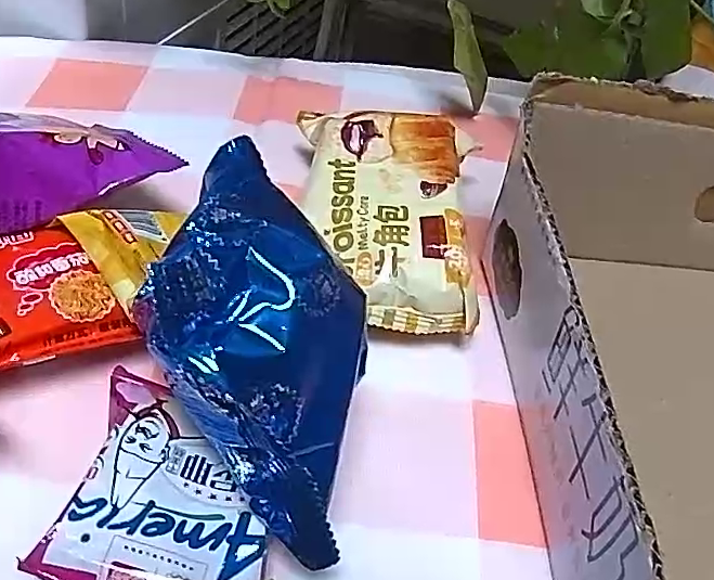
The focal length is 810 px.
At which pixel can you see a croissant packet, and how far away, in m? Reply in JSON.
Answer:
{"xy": [405, 231], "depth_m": 0.278}

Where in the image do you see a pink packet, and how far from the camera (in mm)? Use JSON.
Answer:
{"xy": [156, 535], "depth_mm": 201}

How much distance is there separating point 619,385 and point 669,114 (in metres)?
0.104

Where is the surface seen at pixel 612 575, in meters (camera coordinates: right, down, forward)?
(0.065, 0.068, 0.185)

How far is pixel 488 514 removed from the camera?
24.3 centimetres

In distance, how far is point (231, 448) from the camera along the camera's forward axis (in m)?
0.192

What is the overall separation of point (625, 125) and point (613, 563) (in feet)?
0.546

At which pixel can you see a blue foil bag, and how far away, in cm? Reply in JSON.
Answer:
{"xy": [264, 339], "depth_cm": 17.8}

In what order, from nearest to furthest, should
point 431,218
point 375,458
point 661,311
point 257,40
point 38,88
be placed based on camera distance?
point 375,458 → point 431,218 → point 661,311 → point 38,88 → point 257,40

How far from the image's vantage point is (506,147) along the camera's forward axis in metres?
0.418

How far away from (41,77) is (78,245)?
18.9cm

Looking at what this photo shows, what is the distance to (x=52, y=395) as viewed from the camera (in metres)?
0.248

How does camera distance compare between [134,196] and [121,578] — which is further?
[134,196]

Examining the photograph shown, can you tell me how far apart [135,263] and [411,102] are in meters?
0.232

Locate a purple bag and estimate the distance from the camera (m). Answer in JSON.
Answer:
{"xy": [4, 166], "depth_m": 0.248}

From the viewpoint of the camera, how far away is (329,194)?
0.966ft

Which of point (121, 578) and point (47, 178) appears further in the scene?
point (47, 178)

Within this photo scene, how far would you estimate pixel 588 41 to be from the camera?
1.117ft

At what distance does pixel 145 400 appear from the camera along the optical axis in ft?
0.795

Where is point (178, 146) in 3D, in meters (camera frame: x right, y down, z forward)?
(-0.082, -0.069, 0.370)

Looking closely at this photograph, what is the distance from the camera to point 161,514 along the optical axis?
205 millimetres
